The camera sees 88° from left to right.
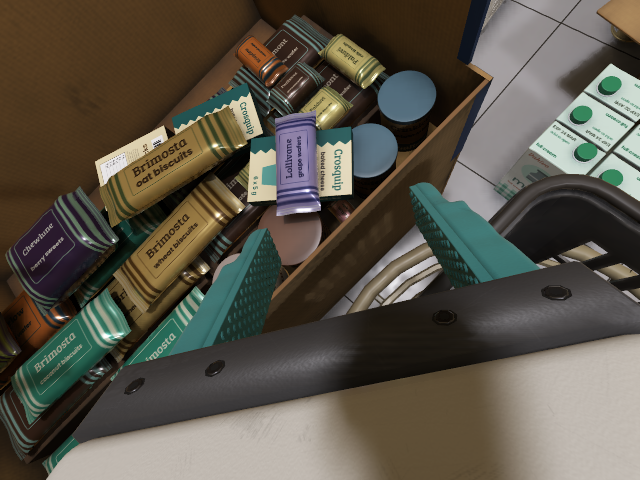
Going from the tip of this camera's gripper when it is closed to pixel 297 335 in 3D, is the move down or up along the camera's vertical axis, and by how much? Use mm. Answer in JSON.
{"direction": "down", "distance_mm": 29}

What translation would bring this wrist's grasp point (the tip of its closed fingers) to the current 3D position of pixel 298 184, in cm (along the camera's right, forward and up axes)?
(-3.6, 17.9, 5.4)

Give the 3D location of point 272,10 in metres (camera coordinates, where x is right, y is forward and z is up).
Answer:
(-0.090, 0.629, 0.436)

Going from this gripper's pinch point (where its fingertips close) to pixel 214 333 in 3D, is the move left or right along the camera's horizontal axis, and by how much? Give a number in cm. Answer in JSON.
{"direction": "left", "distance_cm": 4.6}

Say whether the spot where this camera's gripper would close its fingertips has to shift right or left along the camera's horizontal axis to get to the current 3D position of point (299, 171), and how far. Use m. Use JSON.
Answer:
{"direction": "left", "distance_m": 0.035}

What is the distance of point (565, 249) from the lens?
278mm

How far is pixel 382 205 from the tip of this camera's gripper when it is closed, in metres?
0.224

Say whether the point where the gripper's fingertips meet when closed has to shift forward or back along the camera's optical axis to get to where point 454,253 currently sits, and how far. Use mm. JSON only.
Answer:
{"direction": "back", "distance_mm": 78}

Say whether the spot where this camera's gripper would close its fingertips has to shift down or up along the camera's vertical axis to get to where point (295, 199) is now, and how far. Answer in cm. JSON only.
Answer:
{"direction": "up", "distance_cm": 3.7}

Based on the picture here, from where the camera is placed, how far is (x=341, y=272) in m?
0.520

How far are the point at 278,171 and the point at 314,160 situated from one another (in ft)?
0.140

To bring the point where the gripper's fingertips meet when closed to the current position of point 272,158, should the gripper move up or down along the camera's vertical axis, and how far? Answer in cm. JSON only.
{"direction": "up", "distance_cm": 9.3}

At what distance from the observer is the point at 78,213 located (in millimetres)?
456

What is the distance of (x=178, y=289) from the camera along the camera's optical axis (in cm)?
46.2

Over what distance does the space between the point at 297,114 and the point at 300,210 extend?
0.396 feet

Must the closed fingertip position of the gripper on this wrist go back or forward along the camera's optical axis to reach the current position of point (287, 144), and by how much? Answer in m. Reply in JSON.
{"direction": "forward", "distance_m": 0.193}

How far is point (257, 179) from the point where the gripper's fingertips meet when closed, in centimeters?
24.6

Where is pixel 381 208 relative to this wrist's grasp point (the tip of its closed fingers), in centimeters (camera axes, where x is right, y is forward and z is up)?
(6.3, 21.9, 3.1)

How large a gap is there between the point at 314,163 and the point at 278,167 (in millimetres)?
42

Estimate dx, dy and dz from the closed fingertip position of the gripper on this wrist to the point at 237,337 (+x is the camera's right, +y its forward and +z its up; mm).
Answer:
(-42, -66, -42)
